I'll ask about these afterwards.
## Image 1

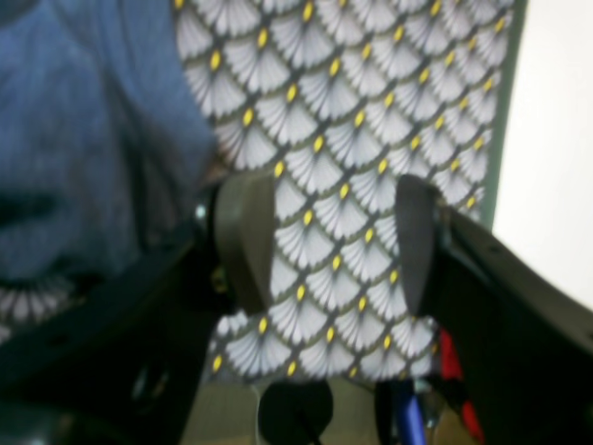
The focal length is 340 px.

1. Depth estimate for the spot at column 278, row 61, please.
In camera coordinates, the spot at column 278, row 61 has a depth of 0.174 m.
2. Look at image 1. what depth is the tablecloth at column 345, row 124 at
Along the camera's viewing axis, the tablecloth at column 345, row 124 is 0.184 m out.
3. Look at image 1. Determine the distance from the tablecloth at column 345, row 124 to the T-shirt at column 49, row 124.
Measured point to point, the tablecloth at column 345, row 124 and the T-shirt at column 49, row 124 are 0.130 m apart.
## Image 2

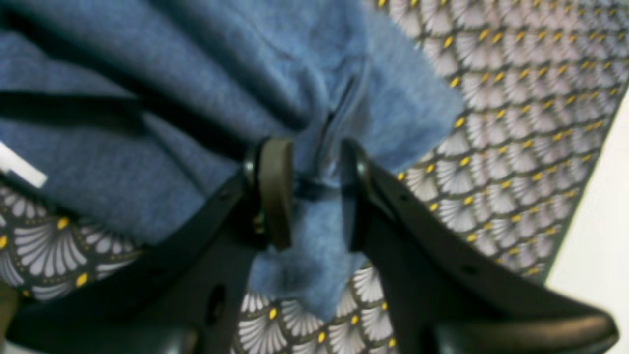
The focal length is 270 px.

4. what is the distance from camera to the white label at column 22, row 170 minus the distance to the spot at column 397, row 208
The distance from the camera to the white label at column 22, row 170 exceeds that to the spot at column 397, row 208 by 0.040 m.
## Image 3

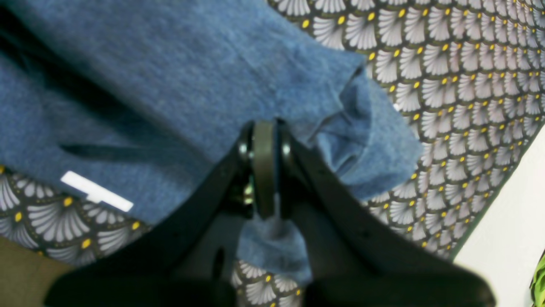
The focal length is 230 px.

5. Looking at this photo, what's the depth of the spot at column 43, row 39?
The estimated depth of the spot at column 43, row 39 from the camera is 0.109 m.
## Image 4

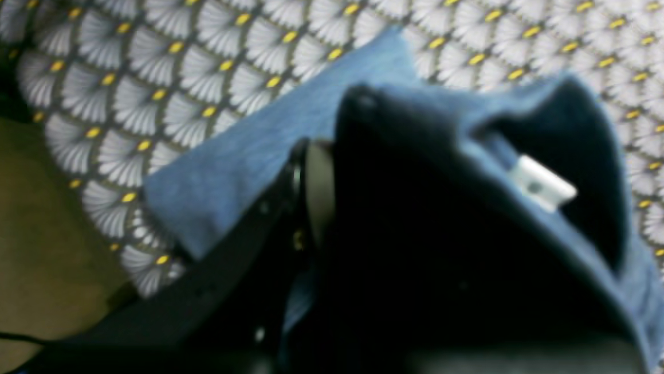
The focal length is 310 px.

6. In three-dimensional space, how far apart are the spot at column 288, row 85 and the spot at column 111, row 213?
The distance of the spot at column 288, row 85 from the spot at column 111, row 213 is about 0.119 m.
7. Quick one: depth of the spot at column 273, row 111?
Along the camera's viewing axis, the spot at column 273, row 111 is 0.159 m out.
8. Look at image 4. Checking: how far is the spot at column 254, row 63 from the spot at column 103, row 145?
The spot at column 254, row 63 and the spot at column 103, row 145 sit about 0.093 m from each other.
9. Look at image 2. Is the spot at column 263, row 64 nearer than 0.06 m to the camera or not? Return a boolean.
False
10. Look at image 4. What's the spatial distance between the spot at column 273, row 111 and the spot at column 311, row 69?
The distance separating the spot at column 273, row 111 and the spot at column 311, row 69 is roughly 0.042 m.
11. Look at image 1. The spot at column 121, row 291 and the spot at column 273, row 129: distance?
The 3D distance between the spot at column 121, row 291 and the spot at column 273, row 129 comes to 0.124 m.
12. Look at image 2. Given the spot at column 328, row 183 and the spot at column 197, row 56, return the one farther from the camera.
Comparing the spot at column 328, row 183 with the spot at column 197, row 56, the object at greater depth is the spot at column 328, row 183.
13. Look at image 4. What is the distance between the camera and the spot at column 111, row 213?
The camera sees the spot at column 111, row 213 at a depth of 0.171 m.
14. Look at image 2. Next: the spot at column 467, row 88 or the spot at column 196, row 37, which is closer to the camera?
When the spot at column 467, row 88 and the spot at column 196, row 37 are compared by distance to the camera, the closer is the spot at column 196, row 37.
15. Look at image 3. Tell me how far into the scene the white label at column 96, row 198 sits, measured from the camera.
From where the picture was taken, the white label at column 96, row 198 is about 0.137 m away.
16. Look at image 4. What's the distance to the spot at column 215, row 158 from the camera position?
The camera is separated from the spot at column 215, row 158 by 0.163 m.
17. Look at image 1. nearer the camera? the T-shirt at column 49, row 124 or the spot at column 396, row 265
Between the T-shirt at column 49, row 124 and the spot at column 396, row 265, the one more in the foreground is the T-shirt at column 49, row 124.
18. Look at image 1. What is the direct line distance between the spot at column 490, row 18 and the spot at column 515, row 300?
The distance separating the spot at column 490, row 18 and the spot at column 515, row 300 is roughly 0.232 m.
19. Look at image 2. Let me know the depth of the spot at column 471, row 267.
The range from the camera to the spot at column 471, row 267 is 0.056 m.
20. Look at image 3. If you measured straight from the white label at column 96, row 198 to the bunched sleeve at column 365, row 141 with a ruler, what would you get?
The estimated distance from the bunched sleeve at column 365, row 141 to the white label at column 96, row 198 is 0.163 m.
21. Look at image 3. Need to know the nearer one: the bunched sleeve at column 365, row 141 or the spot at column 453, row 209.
Of the bunched sleeve at column 365, row 141 and the spot at column 453, row 209, the shallower in depth is the bunched sleeve at column 365, row 141.
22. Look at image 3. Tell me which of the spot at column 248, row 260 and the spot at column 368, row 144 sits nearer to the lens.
From the camera's viewpoint, the closer of the spot at column 248, row 260 and the spot at column 368, row 144 is the spot at column 368, row 144.
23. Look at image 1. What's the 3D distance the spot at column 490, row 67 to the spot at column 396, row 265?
As the crow flies, the spot at column 490, row 67 to the spot at column 396, row 265 is 0.148 m.
